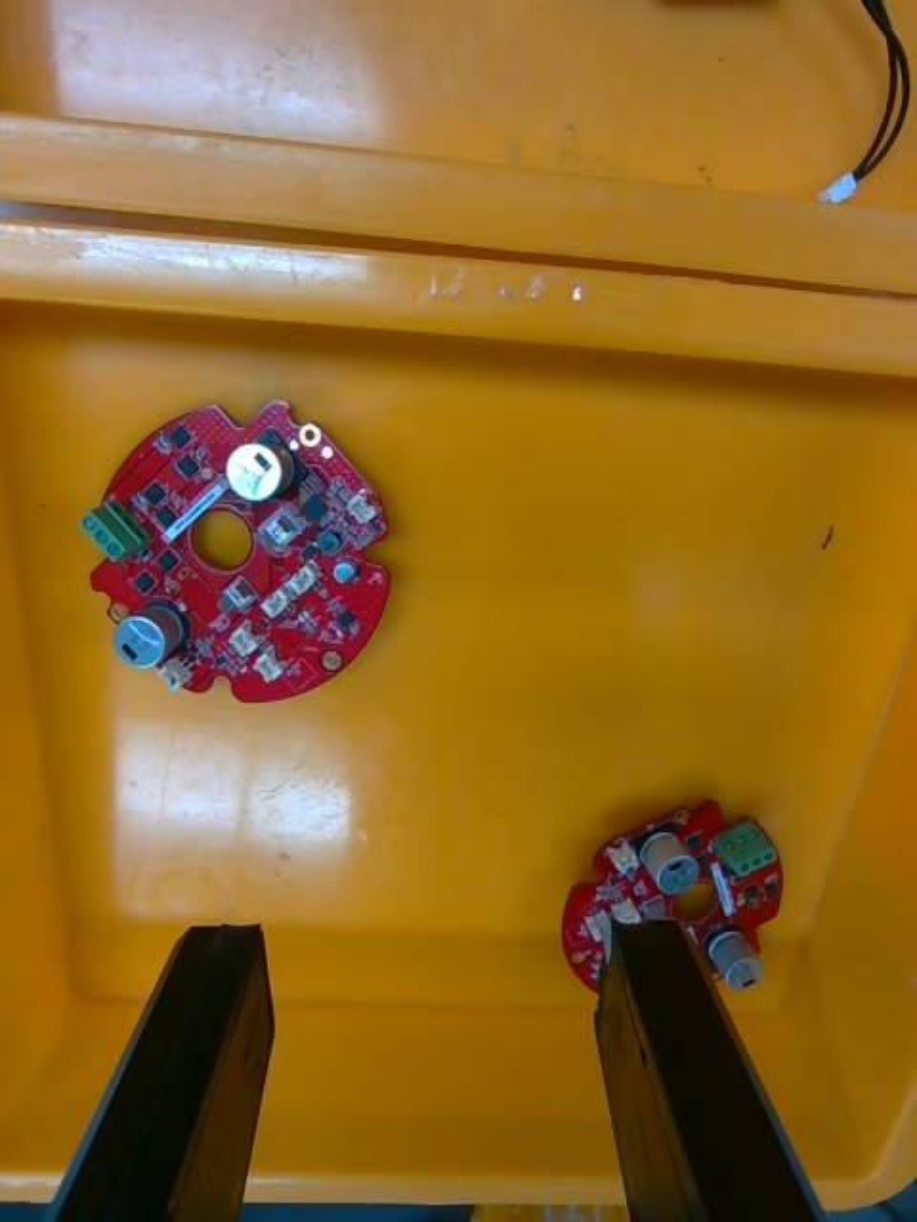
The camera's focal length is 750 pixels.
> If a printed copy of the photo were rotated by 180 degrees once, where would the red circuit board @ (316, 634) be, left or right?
right
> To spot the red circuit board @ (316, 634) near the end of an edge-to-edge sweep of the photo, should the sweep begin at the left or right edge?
right
